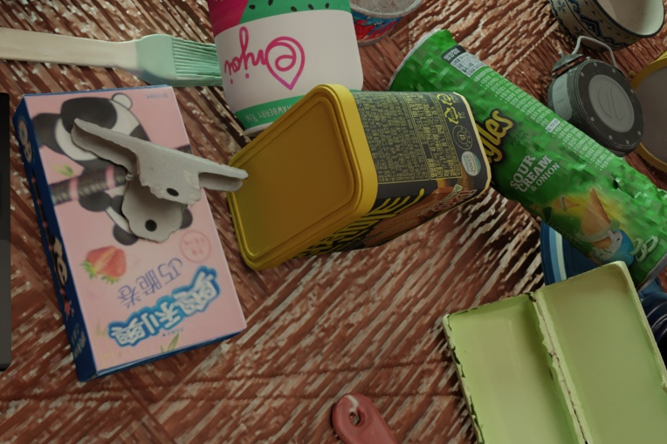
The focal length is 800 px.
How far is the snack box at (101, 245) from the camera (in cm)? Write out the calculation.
Opposite edges: (84, 91), (164, 357)
Physical size ≈ 15.4 cm
Apparent size = √((164 - 84)² + (357 - 91)²) = 278 px
Depth = focal length × physical size / apparent size = 800 × 15.4 / 278 = 44.3 cm
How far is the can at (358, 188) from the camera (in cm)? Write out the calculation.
Opposite edges: (226, 197), (478, 133)
Physical size ≈ 15.5 cm
Apparent size = √((478 - 226)² + (197 - 133)²) = 260 px
Depth = focal length × physical size / apparent size = 800 × 15.5 / 260 = 47.7 cm
